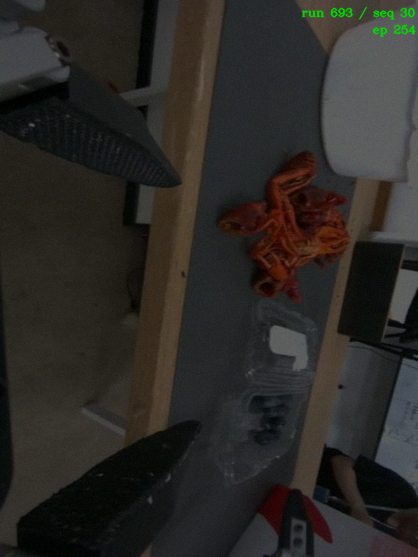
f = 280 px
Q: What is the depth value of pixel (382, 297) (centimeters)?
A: 62.3 cm
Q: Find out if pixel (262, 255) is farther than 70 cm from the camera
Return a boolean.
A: false
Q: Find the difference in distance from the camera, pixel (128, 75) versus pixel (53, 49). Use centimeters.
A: 101.6 cm
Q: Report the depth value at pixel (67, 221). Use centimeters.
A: 100.6 cm
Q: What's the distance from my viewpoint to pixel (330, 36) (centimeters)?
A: 34.6 cm
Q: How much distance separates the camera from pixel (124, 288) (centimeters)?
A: 124.3 cm
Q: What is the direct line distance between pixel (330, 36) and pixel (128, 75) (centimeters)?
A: 94.3 cm
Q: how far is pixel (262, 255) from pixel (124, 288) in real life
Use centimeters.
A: 100.8 cm
